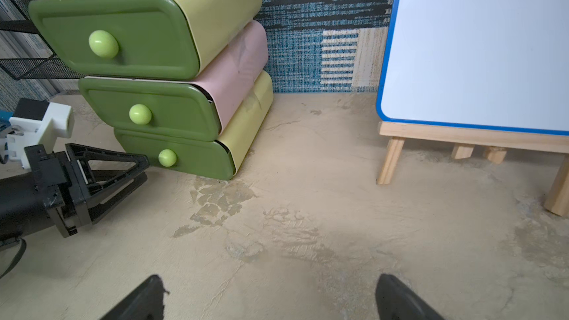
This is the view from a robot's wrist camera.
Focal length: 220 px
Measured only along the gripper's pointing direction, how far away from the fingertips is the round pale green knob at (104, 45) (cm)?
18.7
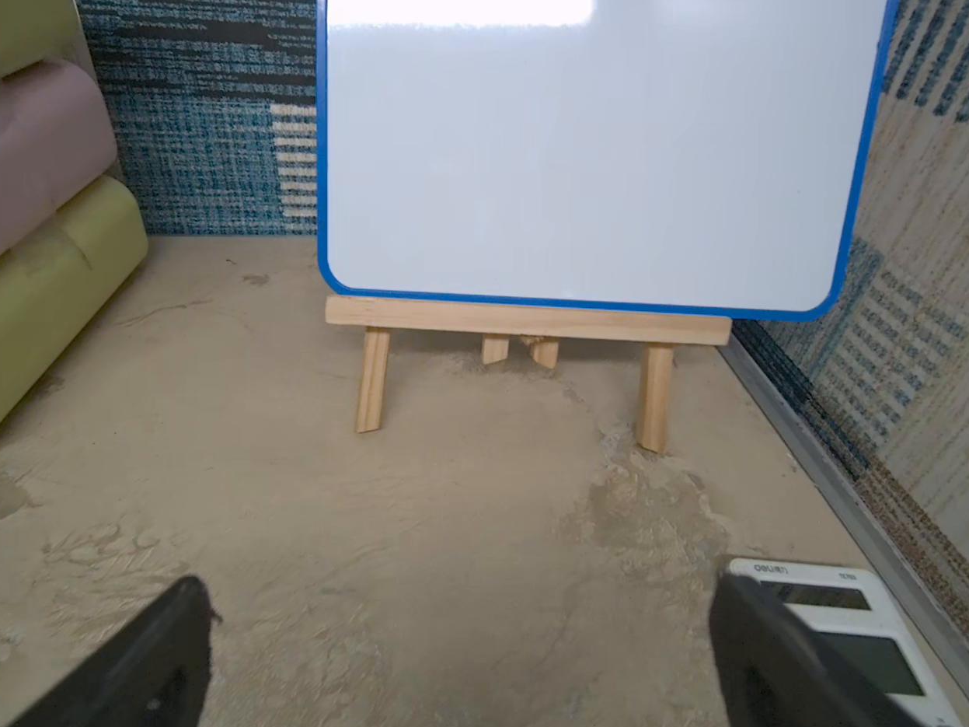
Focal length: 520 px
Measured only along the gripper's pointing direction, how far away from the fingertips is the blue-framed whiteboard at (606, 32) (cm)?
24.1
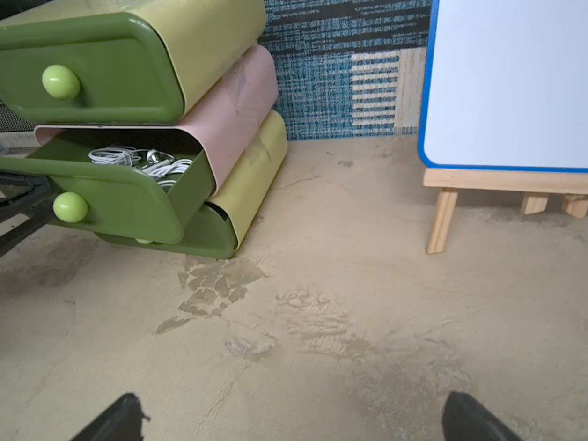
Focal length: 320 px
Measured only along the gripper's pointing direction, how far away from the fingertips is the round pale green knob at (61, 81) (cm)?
20.9
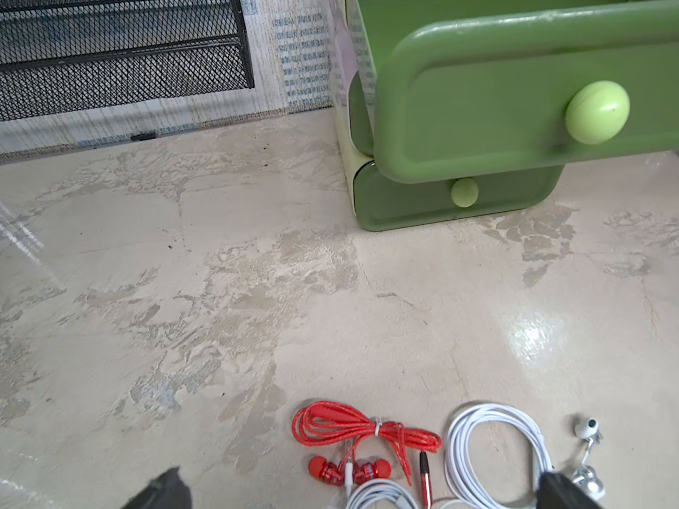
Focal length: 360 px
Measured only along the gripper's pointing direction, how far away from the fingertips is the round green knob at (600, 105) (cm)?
10.3
